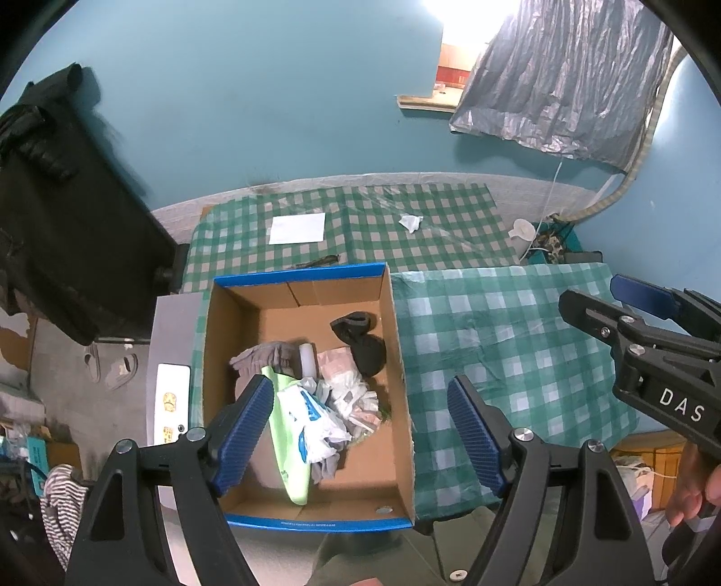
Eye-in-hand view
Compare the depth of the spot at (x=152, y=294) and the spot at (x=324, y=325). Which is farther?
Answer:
spot at (x=152, y=294)
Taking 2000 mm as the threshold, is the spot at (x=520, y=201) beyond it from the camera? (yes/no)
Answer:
no
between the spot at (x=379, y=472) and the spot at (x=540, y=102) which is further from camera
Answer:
spot at (x=540, y=102)
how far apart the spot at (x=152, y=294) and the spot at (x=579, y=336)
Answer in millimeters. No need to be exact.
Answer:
1406
